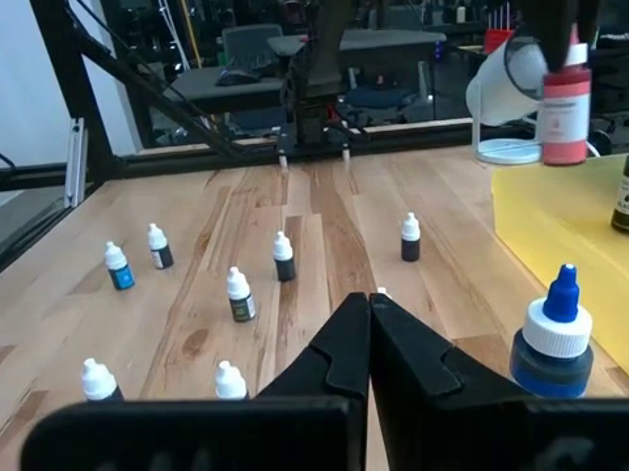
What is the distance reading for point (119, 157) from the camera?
77.2cm

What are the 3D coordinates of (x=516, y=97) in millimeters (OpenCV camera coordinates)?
(273, -186, 564)

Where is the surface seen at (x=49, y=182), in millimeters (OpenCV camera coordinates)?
(-464, -93, 752)

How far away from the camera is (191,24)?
264.7 cm

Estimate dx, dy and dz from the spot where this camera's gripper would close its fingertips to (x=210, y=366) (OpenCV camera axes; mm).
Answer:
(-91, 79, 210)

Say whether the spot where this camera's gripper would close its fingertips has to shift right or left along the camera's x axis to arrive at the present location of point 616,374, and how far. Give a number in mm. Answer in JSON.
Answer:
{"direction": "right", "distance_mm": 184}

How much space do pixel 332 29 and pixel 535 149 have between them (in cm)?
35.5

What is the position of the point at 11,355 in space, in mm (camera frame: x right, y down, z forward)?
(-249, 99, 353)

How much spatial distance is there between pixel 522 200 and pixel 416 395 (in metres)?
0.352

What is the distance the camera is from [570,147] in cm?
34.7

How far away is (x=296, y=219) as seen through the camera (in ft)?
1.743

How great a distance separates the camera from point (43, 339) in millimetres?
367

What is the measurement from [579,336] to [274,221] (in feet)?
1.299

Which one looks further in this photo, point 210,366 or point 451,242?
point 451,242

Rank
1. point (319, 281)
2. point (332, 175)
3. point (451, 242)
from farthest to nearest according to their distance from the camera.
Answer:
point (332, 175)
point (451, 242)
point (319, 281)

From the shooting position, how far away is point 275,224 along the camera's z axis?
20.68 inches

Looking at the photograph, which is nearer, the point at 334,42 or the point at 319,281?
the point at 319,281

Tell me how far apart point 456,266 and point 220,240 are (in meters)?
0.267

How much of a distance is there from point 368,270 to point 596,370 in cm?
20.1

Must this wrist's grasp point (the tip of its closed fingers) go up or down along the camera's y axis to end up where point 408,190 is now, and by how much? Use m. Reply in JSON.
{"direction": "up", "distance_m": 0.080}

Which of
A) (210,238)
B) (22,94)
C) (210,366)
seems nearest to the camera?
(210,366)

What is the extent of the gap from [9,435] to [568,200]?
521mm

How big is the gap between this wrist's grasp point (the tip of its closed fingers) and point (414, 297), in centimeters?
27.2

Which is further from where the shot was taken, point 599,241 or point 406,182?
point 406,182

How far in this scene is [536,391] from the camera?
0.623 feet

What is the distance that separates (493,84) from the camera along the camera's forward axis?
58.5cm

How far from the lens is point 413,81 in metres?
2.763
